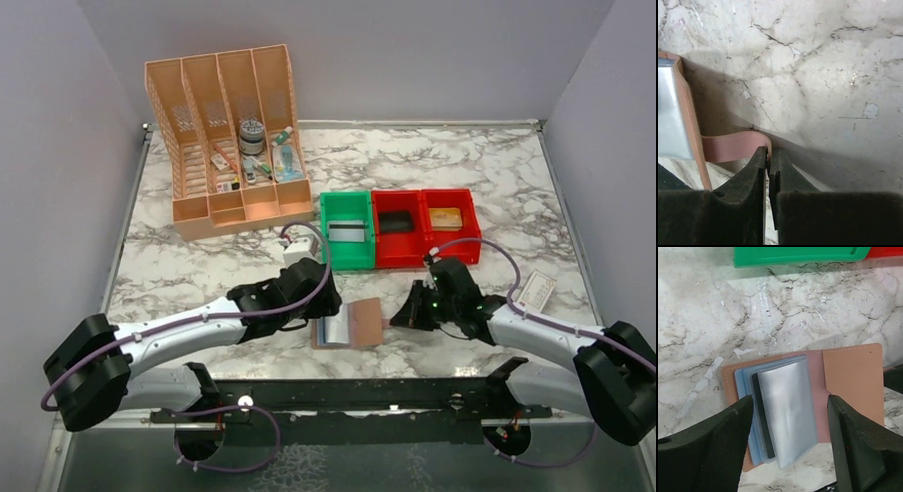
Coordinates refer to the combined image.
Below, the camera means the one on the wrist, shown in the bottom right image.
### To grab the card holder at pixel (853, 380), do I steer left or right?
right

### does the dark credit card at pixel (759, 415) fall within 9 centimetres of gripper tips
yes

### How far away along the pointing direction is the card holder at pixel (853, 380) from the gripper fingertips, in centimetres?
5.4 centimetres

